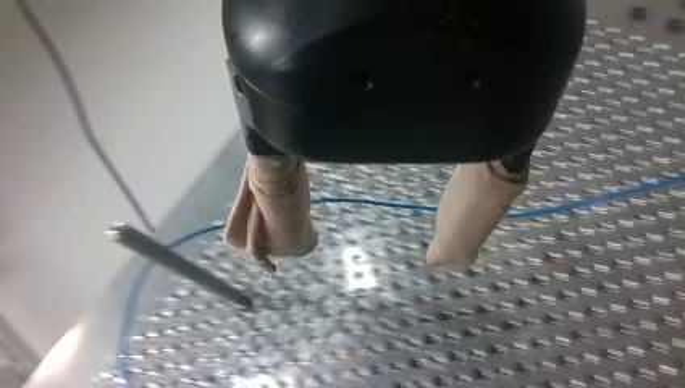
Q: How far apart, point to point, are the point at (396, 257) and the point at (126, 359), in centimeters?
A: 23.2 cm
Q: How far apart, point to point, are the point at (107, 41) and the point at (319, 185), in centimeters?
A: 33.5 cm
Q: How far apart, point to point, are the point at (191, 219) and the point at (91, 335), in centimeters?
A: 12.5 cm
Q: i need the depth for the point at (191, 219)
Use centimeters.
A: 43.9 cm
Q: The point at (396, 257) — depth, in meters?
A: 0.384 m
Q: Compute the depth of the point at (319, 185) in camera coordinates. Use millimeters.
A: 425 mm
